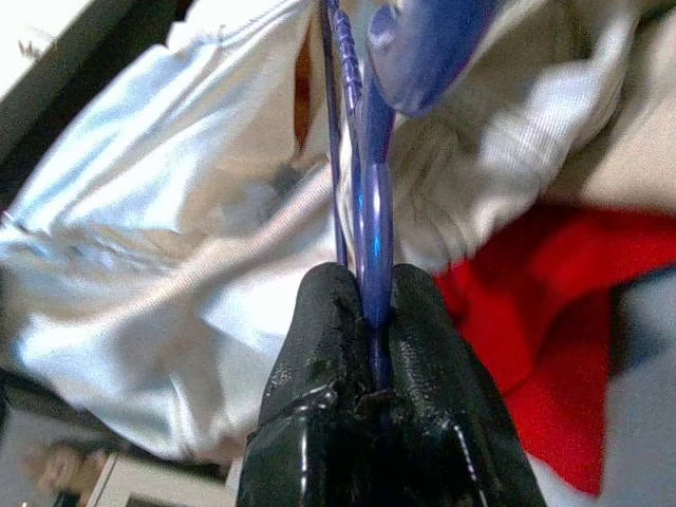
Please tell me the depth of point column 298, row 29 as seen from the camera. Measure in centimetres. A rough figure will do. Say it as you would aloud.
fifteen centimetres
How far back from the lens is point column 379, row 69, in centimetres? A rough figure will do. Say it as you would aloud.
six centimetres
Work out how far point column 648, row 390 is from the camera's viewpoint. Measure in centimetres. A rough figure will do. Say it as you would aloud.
fourteen centimetres
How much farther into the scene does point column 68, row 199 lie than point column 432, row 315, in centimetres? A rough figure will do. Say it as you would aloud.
ten centimetres
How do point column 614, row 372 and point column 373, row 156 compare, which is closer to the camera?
point column 373, row 156
